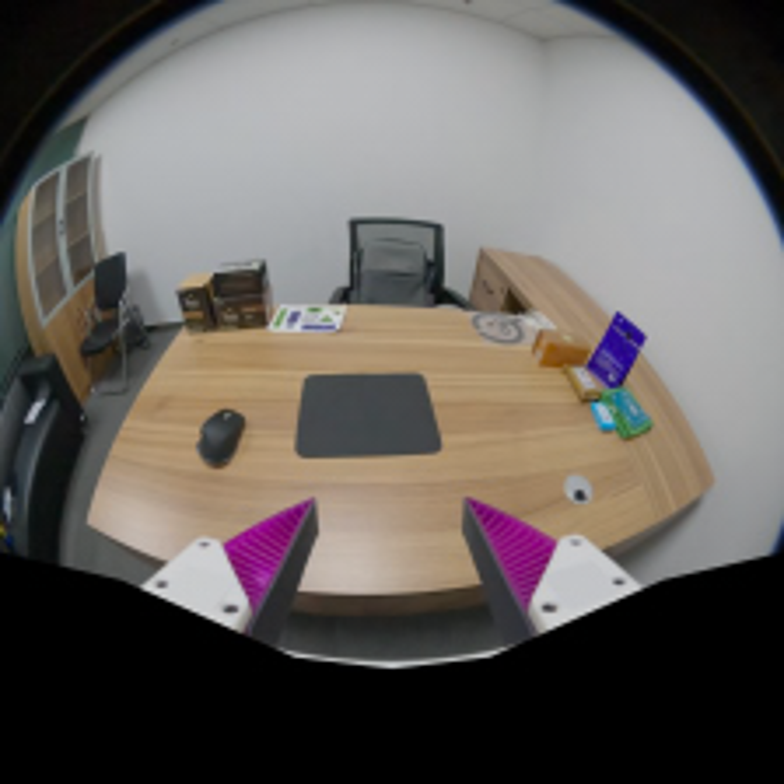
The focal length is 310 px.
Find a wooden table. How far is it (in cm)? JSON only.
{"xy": [421, 498], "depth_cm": 45.8}
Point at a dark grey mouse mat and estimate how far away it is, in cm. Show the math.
Location: (365, 418)
Opposite edges: (299, 416), (432, 416)
Apparent span = 432 - 299 = 133 px
Actual span: about 25.2 cm
Distance from the camera = focal length * actual span / apparent span = 310 * 25.2 / 133 = 58.7 cm
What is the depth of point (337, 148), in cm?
133.2
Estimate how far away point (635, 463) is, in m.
0.521
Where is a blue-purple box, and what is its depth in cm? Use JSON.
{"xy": [621, 348], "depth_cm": 65.4}
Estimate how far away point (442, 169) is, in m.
1.458
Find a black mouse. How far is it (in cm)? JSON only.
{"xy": [222, 435], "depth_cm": 45.5}
